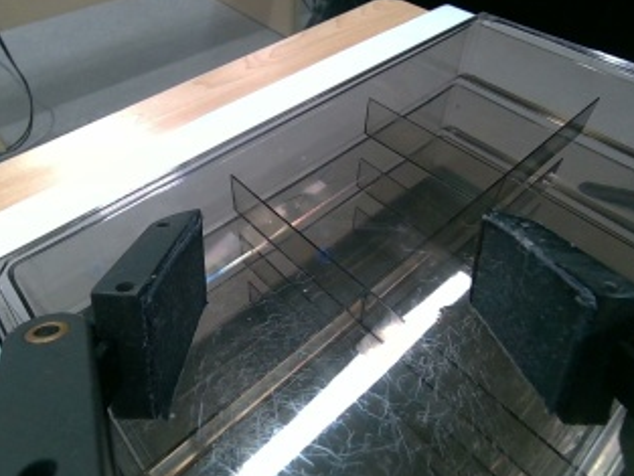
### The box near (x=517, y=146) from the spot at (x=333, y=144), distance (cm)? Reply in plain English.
The box near (x=517, y=146) and the spot at (x=333, y=144) are 9.1 centimetres apart.

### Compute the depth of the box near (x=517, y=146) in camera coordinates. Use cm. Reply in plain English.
The z-distance from the camera to the box near (x=517, y=146) is 21.1 centimetres.

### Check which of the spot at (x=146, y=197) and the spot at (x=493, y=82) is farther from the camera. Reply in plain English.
Between the spot at (x=146, y=197) and the spot at (x=493, y=82), the greater distance from the camera belongs to the spot at (x=493, y=82).

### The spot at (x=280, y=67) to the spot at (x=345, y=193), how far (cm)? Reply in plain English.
A string stretched from the spot at (x=280, y=67) to the spot at (x=345, y=193) would measure 26.0 centimetres.

